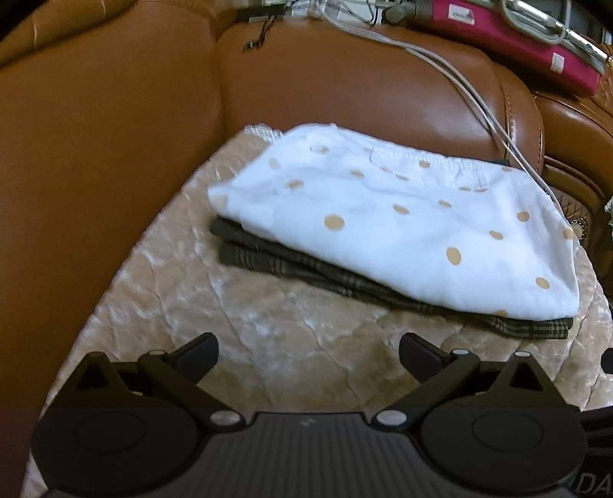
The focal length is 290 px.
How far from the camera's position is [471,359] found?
0.085 meters

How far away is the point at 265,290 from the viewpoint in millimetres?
197

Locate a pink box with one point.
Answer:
(510, 38)

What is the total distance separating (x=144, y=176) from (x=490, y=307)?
0.312 m

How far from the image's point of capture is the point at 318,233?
0.173 meters

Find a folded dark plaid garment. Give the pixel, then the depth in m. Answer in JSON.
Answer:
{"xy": [276, 264], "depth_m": 0.199}

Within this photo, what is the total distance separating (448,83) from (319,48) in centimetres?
20.3

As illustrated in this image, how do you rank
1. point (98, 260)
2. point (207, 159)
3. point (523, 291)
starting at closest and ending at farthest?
1. point (523, 291)
2. point (98, 260)
3. point (207, 159)

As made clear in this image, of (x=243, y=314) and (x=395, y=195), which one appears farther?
(x=395, y=195)

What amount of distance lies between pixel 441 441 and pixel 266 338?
0.451 feet

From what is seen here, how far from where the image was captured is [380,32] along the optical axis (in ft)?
1.141

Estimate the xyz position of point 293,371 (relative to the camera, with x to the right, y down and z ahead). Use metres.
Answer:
(-0.009, 0.063, 0.157)

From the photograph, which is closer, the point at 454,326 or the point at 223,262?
the point at 454,326

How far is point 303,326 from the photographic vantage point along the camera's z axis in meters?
0.177

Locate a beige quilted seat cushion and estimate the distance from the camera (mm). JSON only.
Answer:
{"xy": [291, 337], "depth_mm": 172}

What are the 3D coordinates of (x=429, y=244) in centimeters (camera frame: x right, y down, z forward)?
(7.9, -1.3, 17.4)

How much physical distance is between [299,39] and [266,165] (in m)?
0.300

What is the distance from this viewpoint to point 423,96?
324 millimetres

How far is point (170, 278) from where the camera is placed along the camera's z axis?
208mm

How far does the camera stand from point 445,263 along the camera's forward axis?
0.542 ft

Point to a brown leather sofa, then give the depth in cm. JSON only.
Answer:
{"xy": [115, 134], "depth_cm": 20.2}
